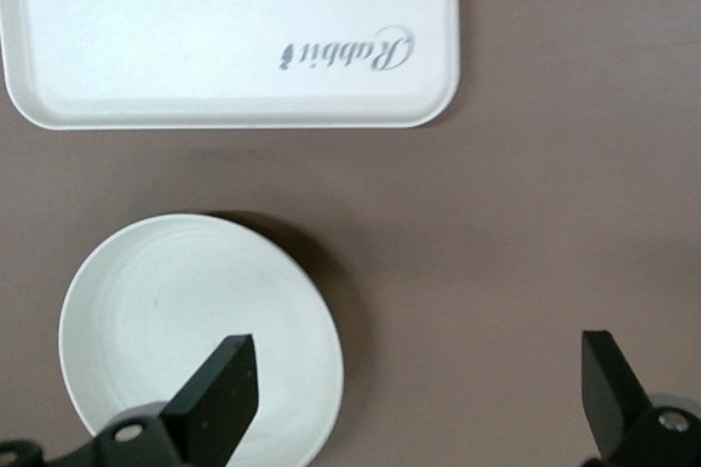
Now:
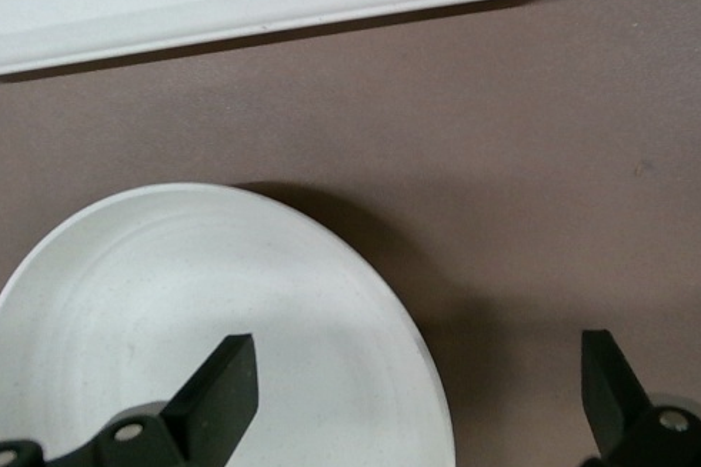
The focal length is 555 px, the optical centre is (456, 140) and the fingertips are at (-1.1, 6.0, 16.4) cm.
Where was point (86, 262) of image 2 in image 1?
[130, 250]
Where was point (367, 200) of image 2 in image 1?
[309, 230]
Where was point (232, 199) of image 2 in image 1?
[225, 225]
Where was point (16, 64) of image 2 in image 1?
[88, 125]
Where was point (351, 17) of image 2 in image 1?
[305, 127]
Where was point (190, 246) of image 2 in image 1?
[196, 246]
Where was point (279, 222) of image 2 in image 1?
[255, 241]
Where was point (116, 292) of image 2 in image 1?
[147, 267]
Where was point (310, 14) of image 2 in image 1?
[281, 121]
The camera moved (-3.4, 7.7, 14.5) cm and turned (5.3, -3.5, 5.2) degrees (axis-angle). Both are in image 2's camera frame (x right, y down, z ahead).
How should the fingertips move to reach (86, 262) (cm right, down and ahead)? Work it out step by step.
In image 1: (130, 250)
Lens distortion: small
Corrected for the turn = (130, 250) rotated by (-5.3, 3.5, -5.2) degrees = (180, 328)
Shift in x = 180 - 86 = 94 px
Pixels from centre = 180 - 456 = -276 px
Depth = (focal length * move right - pixels from centre * move ahead) / shift = (555 * (-3.4) - (-276) * 14.5) / 94 = (-1887 - (-4002)) / 94 = 2115 / 94 = 22.5 cm
Right of the camera ~ -15.2 cm
Down from the camera ~ 5.0 cm
From the fingertips = (right, down, depth) - fingertips = (-15.2, 5.0, 22.5) - (-1.1, 6.0, 16.4) = (-14.1, -1.0, 6.1) cm
Is that point where the fingertips would close? no
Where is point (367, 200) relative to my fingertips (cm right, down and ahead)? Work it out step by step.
In image 1: (309, 230)
Lens distortion: small
Corrected for the turn = (309, 230) rotated by (-5.3, 3.5, -5.2) degrees = (353, 294)
Shift in y = 294 - 200 = 94 px
Pixels from centre = 294 - 140 = 154 px
Depth = (focal length * move down - pixels from centre * move ahead) / shift = (555 * 7.7 - 154 * 14.5) / 94 = (4273.5 - 2233) / 94 = 2040.5 / 94 = 21.7 cm
Right of the camera = (x - centre x) * depth / focal length = (367 - 456) * 21.7 / 555 = -3.5 cm
Down from the camera = (y - centre y) * depth / focal length = (200 - 140) * 21.7 / 555 = 2.3 cm
From the fingertips = (right, down, depth) - fingertips = (-3.5, 2.3, 21.7) - (-1.1, 6.0, 16.4) = (-2.4, -3.7, 5.3) cm
Is that point where the fingertips would close? no
